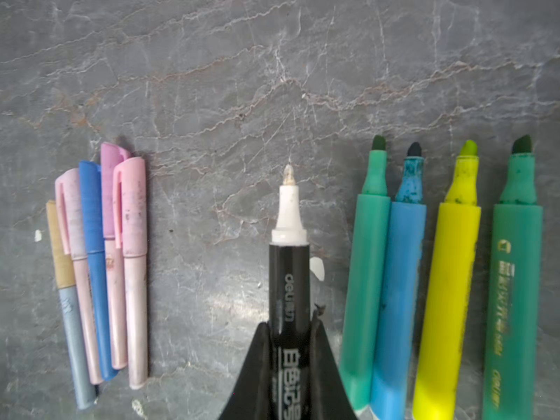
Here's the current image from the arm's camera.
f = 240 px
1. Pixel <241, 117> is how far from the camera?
138 mm.
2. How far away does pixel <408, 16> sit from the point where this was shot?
109 mm.
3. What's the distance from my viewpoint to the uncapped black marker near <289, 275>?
82 mm.
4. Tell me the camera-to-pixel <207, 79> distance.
144 mm.
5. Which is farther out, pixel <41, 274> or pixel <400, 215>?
Pixel <41, 274>.
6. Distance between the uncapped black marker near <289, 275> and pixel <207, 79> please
123 mm.
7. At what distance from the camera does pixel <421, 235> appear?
100 mm.
